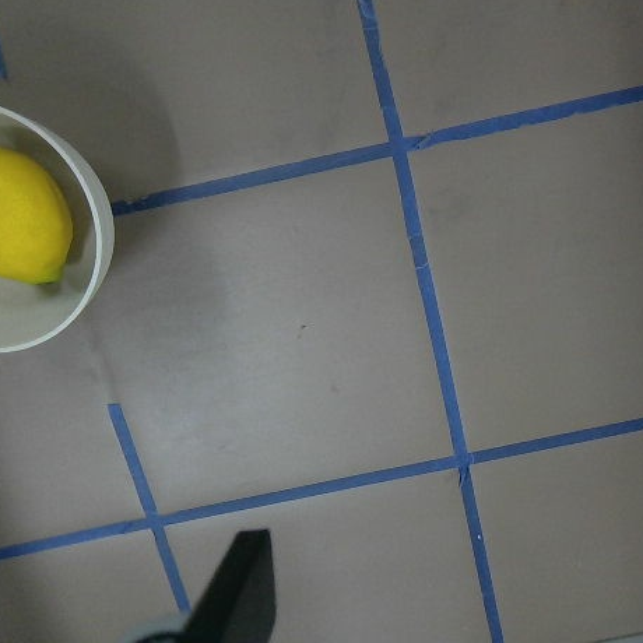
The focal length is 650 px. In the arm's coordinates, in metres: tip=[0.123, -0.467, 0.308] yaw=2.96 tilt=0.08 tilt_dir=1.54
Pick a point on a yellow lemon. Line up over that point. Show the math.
Yellow lemon: at (18, 215)
Where the gripper would land: (430, 307)
Offset right in the image ≈ -0.250 m
Offset up in the image ≈ 0.074 m
Image right, in the arm's axes = (cos(yaw), sin(yaw)) = (cos(2.96), sin(2.96)) = (-0.984, 0.181)
Image up, in the arm's axes = (-sin(yaw), cos(yaw)) = (-0.181, -0.984)
Move = offset right × image right + offset up × image up = -0.250 × (-0.984, 0.181) + 0.074 × (-0.181, -0.984) = (0.233, -0.118) m
Goal = tip + move = (0.123, -0.467) + (0.233, -0.118) = (0.356, -0.585) m
Length of the move = √(0.233² + (-0.118)²) = 0.261 m
Lined up before the move (within 0.02 m)? 0.261 ≥ 0.02, so no
